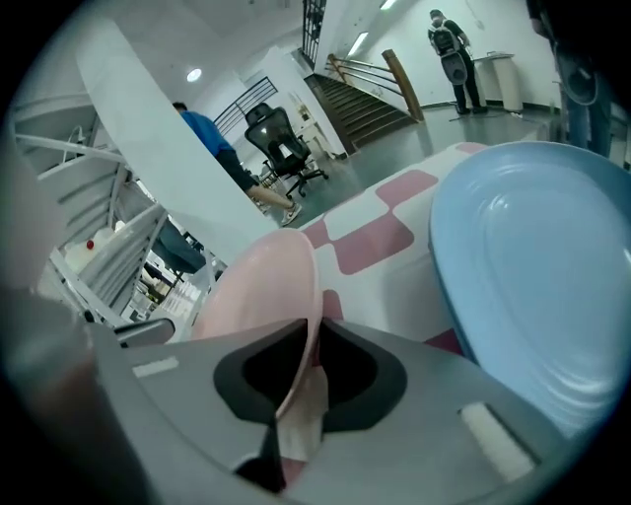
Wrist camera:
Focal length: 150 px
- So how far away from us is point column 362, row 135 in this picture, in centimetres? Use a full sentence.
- The camera's distance to point column 362, row 135 comes out to 208.7 cm.
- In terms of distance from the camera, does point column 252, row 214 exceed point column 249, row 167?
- no
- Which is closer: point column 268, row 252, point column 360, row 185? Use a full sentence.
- Point column 268, row 252 and point column 360, row 185 differ in depth, and the closer of them is point column 268, row 252.
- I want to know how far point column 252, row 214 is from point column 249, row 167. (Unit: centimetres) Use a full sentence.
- The distance from point column 252, row 214 to point column 249, row 167 is 586.0 cm.
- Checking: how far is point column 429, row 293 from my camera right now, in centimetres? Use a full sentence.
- The photo places point column 429, row 293 at a depth of 9.1 cm.
